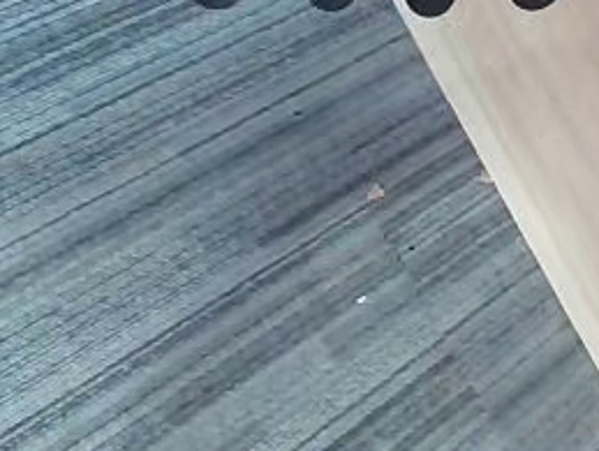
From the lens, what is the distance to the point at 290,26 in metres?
0.586

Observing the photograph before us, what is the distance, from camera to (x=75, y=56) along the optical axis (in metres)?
0.554

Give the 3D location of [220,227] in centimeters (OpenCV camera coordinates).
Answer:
(-5.9, 0.0, 57.3)

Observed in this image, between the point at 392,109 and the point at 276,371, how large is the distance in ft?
0.769

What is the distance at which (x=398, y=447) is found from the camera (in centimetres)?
60.0

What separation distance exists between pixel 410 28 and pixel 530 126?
0.452 feet

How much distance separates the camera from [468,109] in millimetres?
588

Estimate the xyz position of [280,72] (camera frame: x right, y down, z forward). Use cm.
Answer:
(-1.5, -12.8, 58.4)

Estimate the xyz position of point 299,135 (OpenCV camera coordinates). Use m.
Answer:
(0.001, -0.076, 0.587)

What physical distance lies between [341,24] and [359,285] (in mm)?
225

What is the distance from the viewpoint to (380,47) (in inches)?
23.70

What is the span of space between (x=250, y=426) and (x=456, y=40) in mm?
344

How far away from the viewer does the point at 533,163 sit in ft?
1.860

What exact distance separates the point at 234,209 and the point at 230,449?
7.08 inches

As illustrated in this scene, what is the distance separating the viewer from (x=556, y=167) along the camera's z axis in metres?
0.570

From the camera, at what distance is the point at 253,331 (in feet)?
1.894

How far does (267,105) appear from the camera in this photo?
58.1 centimetres

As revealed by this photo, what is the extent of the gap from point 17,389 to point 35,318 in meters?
0.049
